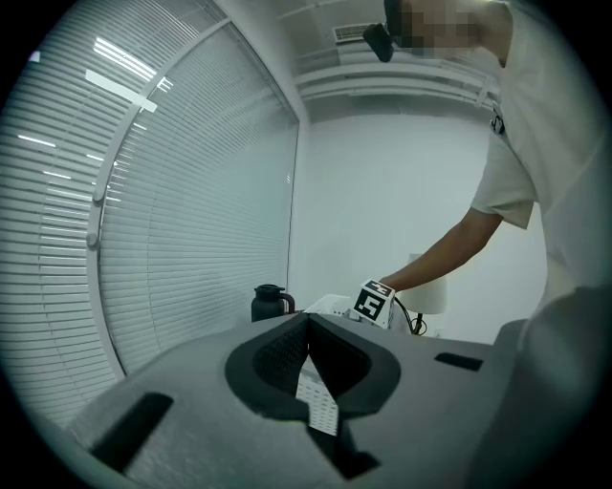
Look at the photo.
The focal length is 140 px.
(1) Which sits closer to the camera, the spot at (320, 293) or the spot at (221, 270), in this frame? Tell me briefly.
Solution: The spot at (221, 270) is the nearer one.
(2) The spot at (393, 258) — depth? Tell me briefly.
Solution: That's 1118mm.
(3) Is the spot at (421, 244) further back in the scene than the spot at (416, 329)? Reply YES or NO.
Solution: YES
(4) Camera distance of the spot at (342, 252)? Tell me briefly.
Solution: 1271mm or so.
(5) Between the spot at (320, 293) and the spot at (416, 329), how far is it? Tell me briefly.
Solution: ~991mm
